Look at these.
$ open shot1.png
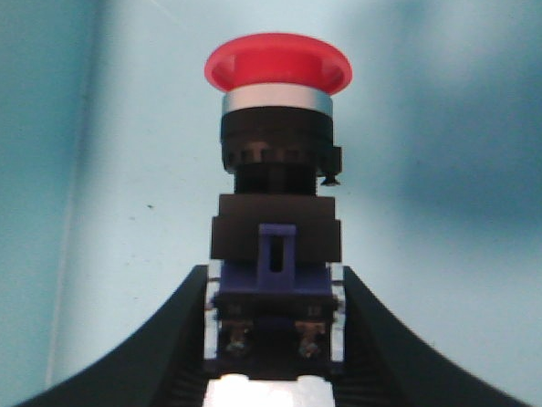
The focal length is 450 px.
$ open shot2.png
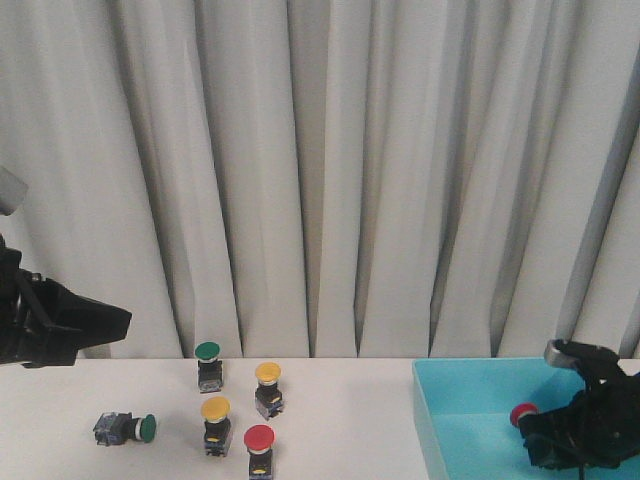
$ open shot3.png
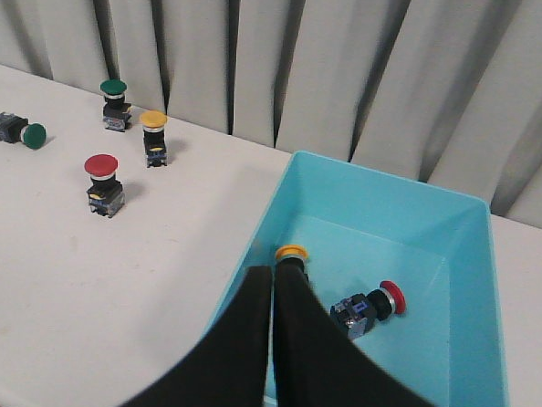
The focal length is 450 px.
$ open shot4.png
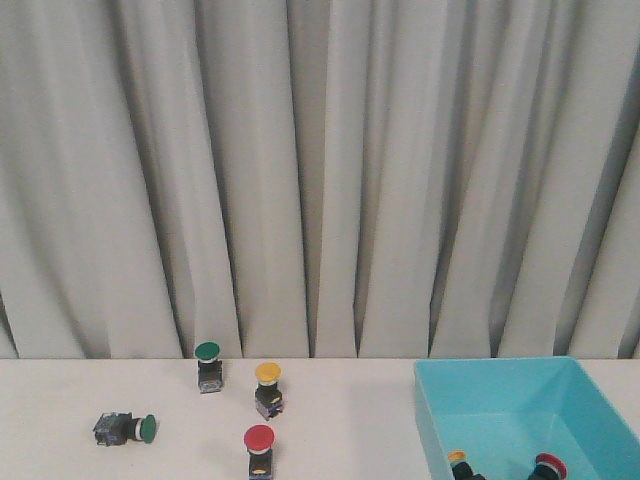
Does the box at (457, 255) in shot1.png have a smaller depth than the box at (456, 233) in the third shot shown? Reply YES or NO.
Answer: YES.
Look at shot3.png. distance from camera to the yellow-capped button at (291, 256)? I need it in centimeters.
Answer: 52.2
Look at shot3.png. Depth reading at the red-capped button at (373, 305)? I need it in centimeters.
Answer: 49.0
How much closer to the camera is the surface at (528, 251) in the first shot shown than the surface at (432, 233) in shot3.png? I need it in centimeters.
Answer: 39.9
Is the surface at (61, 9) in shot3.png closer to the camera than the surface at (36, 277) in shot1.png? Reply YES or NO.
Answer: NO.
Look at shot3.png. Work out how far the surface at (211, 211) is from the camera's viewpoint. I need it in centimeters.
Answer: 62.4
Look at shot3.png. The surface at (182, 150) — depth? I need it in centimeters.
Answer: 71.7
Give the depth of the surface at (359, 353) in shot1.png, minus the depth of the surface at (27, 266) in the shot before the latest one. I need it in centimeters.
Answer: -44.2
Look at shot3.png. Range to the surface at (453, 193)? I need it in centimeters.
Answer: 54.8
